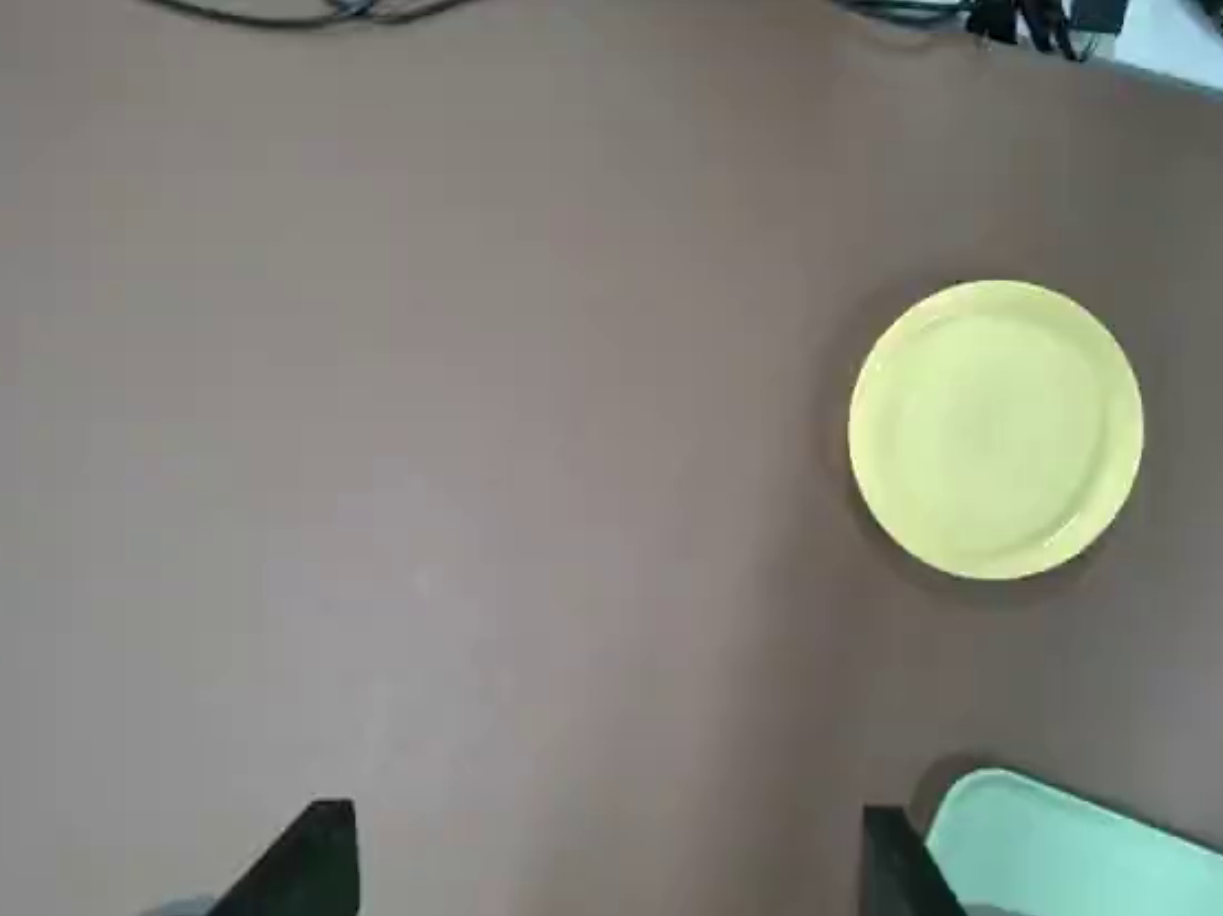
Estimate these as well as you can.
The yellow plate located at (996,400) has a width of 7.3 in.
